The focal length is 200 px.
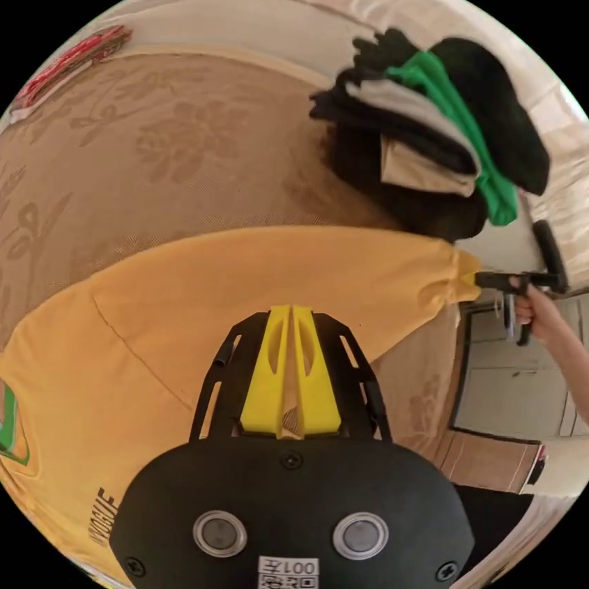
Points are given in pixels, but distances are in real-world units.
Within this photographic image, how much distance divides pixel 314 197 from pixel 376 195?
0.131m

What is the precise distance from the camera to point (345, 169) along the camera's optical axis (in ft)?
0.879

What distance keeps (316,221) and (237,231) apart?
94 mm

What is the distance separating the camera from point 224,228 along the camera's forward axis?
0.582ft

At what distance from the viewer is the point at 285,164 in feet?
0.739

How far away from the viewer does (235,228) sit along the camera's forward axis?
182 mm

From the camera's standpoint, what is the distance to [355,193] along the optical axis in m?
0.270

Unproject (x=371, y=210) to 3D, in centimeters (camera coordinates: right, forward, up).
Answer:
(12.1, 28.0, 13.5)

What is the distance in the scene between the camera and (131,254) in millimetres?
135

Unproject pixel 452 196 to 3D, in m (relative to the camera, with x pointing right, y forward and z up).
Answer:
(0.250, 0.230, 0.163)

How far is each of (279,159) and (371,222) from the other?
6.31 inches

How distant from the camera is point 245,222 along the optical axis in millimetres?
188

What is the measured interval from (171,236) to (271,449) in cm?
18.0

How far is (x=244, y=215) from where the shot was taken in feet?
0.620

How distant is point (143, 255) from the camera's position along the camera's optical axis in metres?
0.137

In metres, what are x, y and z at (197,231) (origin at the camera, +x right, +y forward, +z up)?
(-0.090, 0.166, 0.060)
